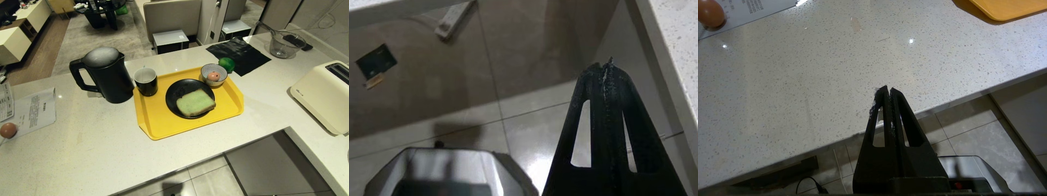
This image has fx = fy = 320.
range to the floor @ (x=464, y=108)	1.23 meters
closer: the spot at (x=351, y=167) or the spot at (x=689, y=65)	the spot at (x=689, y=65)
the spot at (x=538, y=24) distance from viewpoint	1.25 meters
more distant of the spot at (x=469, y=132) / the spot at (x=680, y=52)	the spot at (x=469, y=132)
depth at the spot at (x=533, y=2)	1.26 meters
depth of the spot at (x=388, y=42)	1.31 meters
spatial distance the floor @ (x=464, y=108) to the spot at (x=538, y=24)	0.43 meters
